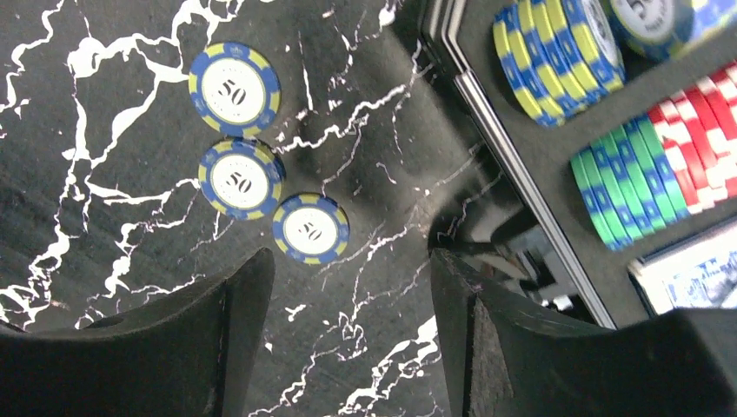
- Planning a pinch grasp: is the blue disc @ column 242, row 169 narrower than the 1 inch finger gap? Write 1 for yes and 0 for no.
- 0
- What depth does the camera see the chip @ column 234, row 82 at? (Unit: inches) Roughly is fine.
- 6 inches
